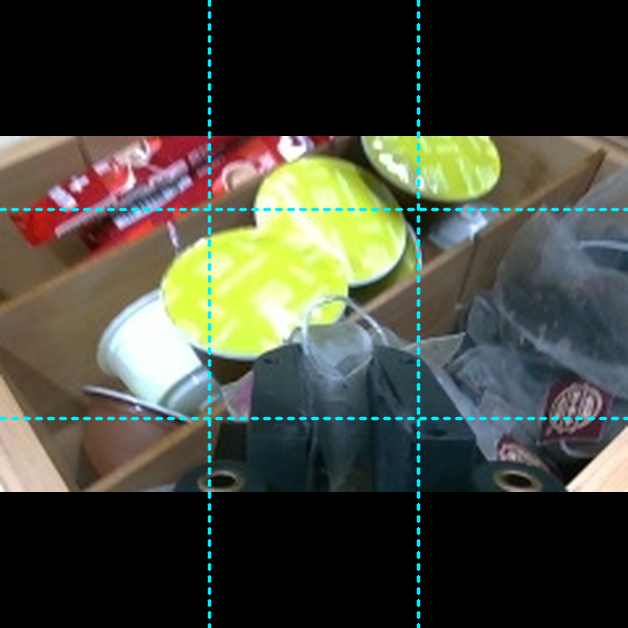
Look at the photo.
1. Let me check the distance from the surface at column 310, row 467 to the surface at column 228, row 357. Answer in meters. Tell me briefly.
Approximately 0.071 m.
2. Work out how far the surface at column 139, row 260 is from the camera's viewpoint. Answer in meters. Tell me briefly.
0.183 m, roughly.
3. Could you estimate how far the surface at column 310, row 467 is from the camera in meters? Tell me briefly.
0.076 m.
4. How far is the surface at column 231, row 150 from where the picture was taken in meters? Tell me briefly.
It's 0.214 m away.
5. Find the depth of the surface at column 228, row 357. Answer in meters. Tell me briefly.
I'd estimate 0.143 m.
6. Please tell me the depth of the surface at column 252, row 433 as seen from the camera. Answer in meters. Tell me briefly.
I'd estimate 0.074 m.
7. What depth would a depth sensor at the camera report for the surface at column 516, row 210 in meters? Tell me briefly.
Somewhere near 0.190 m.
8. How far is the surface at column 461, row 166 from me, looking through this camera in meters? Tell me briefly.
0.210 m from the camera.
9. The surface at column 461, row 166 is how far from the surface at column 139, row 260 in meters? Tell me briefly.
My estimate is 0.118 m.
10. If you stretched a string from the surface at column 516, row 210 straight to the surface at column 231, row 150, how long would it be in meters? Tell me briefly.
About 0.103 m apart.
